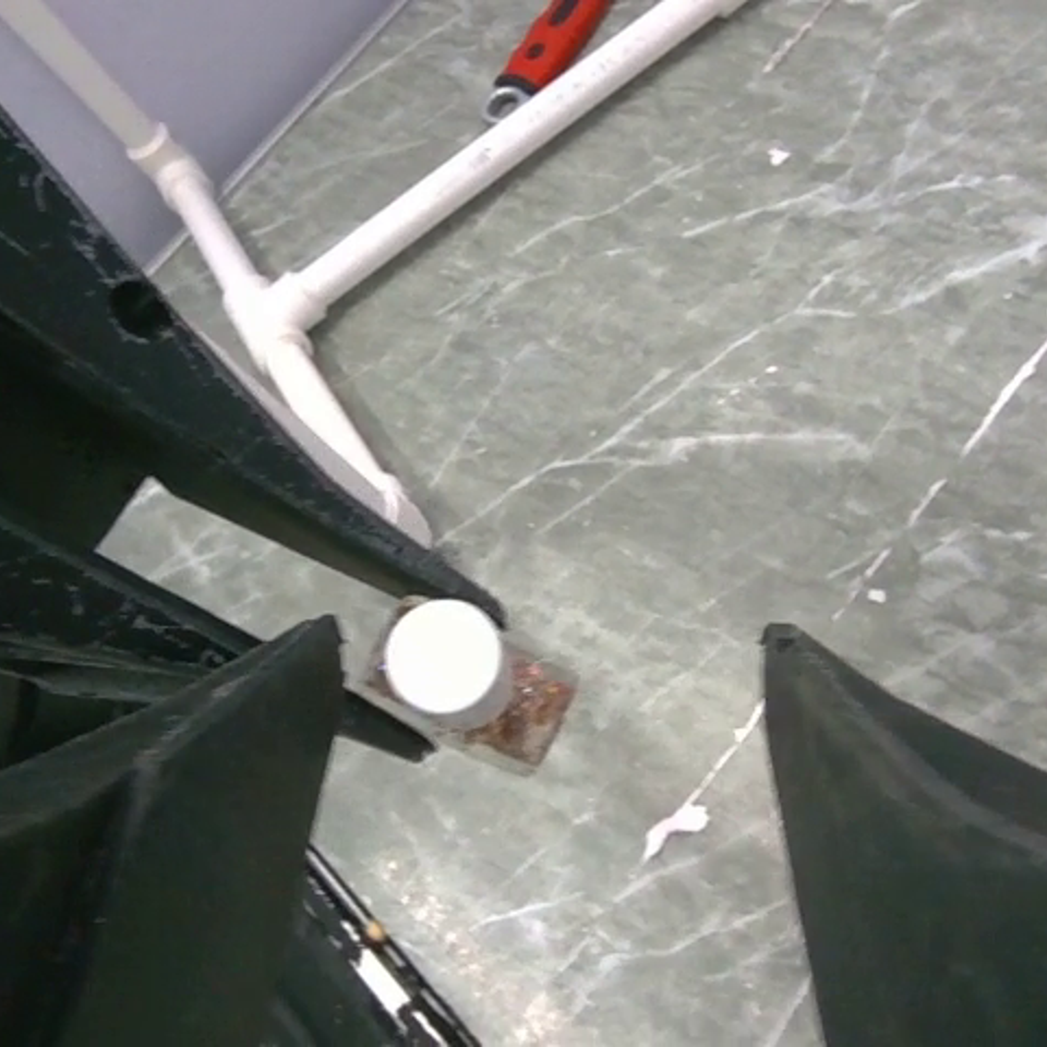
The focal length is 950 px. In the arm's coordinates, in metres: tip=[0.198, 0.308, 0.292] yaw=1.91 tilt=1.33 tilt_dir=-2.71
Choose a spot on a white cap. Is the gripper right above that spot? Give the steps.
White cap: at (441, 655)
Where the gripper would land: (541, 638)
Gap right in the picture ≈ -0.005 m
Gap up in the picture ≈ -0.009 m
Picture right, in the arm's axes = (cos(yaw), sin(yaw)) = (cos(1.91), sin(1.91)) = (-0.333, 0.943)
Picture up, in the arm's axes = (-sin(yaw), cos(yaw)) = (-0.943, -0.333)
Move = gap right · picture right + gap up · picture up = -0.005 · (-0.333, 0.943) + (-0.009) · (-0.943, -0.333) = (0.010, -0.002) m
Target = tip + move = (0.198, 0.308) + (0.010, -0.002) = (0.208, 0.306) m
Distance to move = √(0.010² + (-0.002)²) = 0.010 m
Lined up (within 0.02 m)? 0.010 < 0.02, so yes
